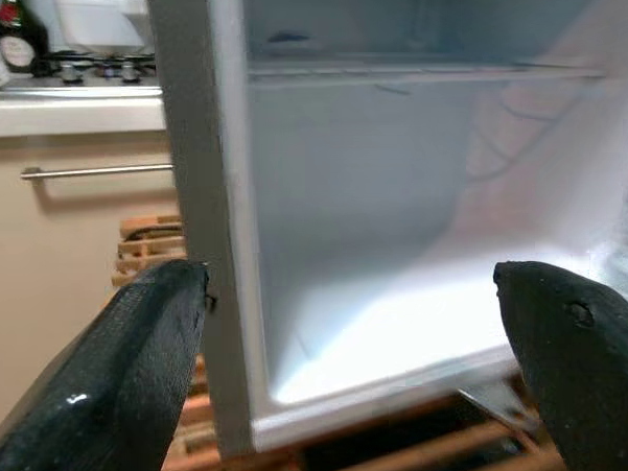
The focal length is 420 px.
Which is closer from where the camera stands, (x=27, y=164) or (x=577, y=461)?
(x=577, y=461)

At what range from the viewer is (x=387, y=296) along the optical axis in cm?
37.7

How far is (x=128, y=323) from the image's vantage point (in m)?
0.07

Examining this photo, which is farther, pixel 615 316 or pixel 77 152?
pixel 77 152

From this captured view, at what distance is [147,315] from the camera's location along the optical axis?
7.0cm

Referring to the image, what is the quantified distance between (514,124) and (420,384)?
31.0 cm

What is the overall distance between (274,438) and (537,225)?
0.38 meters

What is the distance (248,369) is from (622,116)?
382mm

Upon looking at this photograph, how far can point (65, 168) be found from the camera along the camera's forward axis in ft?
1.89

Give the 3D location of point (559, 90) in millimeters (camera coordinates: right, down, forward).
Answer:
(245, -145, 414)

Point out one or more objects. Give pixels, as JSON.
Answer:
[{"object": "shelf", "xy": [426, 73]}]

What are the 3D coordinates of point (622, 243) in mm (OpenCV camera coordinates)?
(171, 5, 230)

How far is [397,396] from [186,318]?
24.1 centimetres

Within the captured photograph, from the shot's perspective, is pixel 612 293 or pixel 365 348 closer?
pixel 612 293

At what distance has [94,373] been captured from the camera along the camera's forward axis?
0.194 feet

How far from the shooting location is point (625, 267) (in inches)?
9.55

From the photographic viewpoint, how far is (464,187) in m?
0.49

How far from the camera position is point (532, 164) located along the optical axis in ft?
1.55
